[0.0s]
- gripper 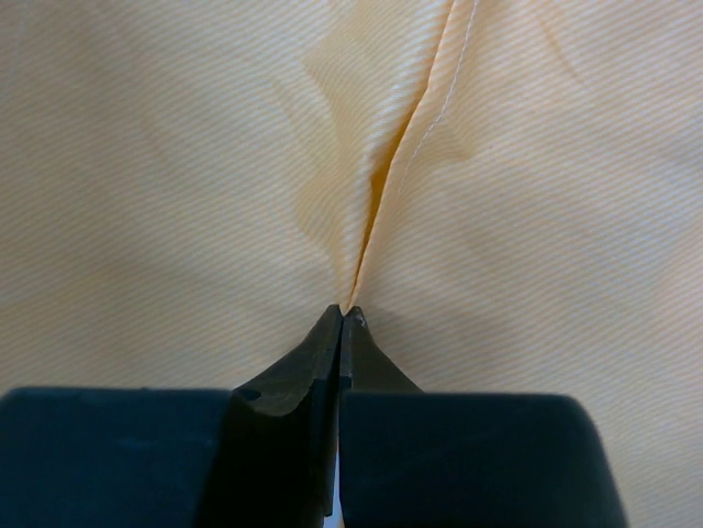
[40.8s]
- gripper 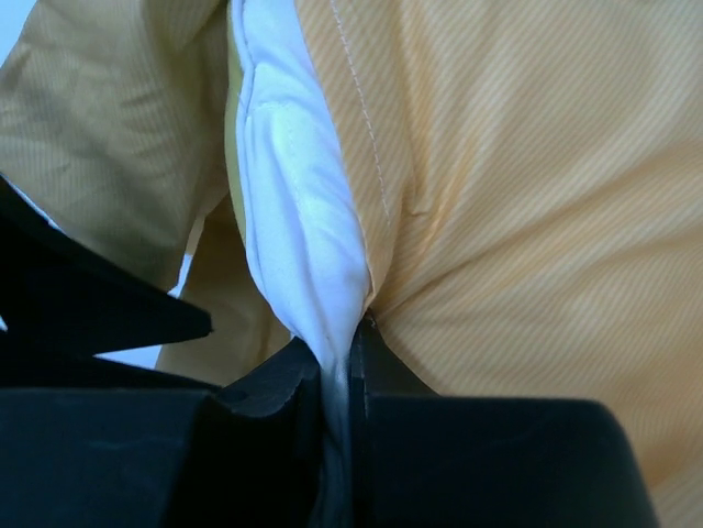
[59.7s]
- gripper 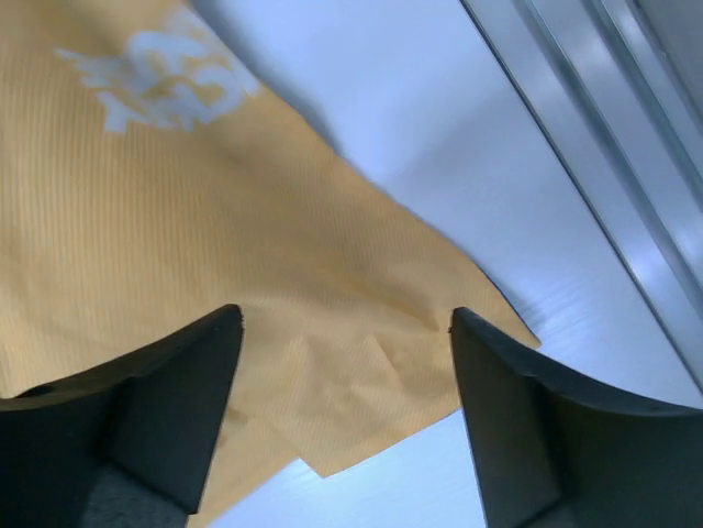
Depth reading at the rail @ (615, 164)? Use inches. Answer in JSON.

{"value_in": 9.7}

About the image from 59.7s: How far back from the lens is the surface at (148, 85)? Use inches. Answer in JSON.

{"value_in": 9.3}

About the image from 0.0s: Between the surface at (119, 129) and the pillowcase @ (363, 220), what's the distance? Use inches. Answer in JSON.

{"value_in": 3.5}

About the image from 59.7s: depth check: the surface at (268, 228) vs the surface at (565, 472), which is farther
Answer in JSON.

{"value": "surface at (268, 228)"}

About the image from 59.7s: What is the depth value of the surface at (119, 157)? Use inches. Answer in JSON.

{"value_in": 8.8}

